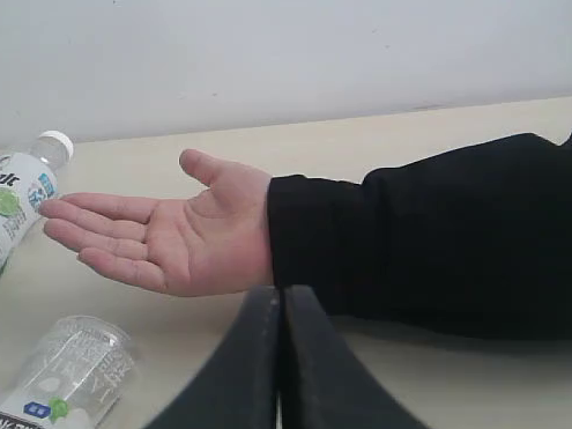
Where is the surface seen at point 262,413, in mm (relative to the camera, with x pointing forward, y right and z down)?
(75, -3, 25)

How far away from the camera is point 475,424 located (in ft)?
1.048

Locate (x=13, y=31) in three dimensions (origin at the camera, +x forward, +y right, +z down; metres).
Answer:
(0.619, -0.302, -0.202)

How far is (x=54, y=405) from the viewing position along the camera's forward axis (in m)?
0.286

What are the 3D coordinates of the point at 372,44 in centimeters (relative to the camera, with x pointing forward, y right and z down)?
(62.8, 9.7, -19.0)

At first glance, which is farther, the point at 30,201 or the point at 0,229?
the point at 30,201

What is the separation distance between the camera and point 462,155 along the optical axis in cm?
30.8

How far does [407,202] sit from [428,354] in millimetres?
115

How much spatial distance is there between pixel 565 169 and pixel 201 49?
451 millimetres

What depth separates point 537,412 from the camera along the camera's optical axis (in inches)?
12.65

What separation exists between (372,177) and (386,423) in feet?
0.822

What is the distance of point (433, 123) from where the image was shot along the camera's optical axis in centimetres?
62.2

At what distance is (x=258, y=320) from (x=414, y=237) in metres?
0.203

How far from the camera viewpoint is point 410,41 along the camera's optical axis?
2.056 feet

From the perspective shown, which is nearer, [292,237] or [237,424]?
[237,424]

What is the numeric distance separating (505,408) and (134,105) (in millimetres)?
517

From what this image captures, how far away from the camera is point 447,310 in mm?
302

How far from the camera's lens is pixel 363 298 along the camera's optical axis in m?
0.308

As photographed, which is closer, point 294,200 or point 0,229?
point 294,200

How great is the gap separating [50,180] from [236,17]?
0.266m

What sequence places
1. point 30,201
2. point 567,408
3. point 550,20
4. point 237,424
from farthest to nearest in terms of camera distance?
point 550,20, point 30,201, point 567,408, point 237,424

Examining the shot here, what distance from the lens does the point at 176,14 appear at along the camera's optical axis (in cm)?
60.8

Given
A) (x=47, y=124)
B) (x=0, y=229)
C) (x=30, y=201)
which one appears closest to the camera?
(x=0, y=229)
